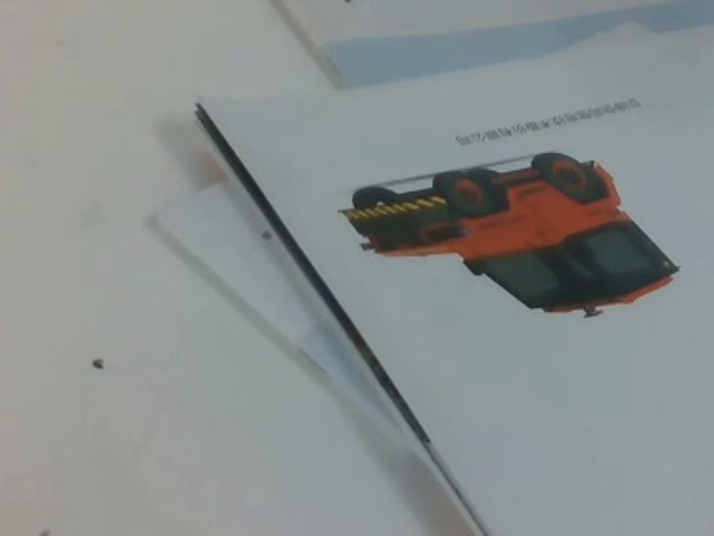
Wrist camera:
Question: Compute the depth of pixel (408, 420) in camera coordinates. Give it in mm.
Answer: 261

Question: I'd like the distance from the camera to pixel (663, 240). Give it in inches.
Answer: 12.4

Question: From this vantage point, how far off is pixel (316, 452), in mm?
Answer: 256

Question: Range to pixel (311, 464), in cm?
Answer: 25.4

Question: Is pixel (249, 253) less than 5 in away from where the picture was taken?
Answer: nope

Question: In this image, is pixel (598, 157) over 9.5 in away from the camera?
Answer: yep

